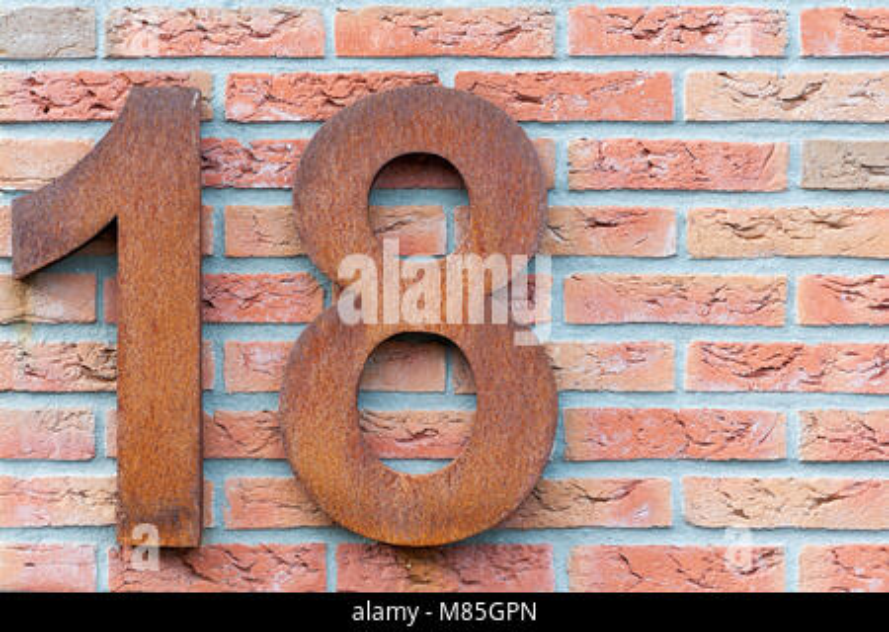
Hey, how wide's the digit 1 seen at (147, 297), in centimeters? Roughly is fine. 17 cm, roughly.
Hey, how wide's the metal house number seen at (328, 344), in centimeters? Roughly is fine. 54 cm, roughly.
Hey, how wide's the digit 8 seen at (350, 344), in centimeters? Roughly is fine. 22 cm, roughly.
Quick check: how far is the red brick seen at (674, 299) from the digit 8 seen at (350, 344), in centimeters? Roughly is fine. Somewhere around 31 cm.
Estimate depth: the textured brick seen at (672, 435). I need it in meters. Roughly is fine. Roughly 1.21 m from the viewpoint.
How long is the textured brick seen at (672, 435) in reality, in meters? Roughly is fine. Around 0.21 m, longest side.
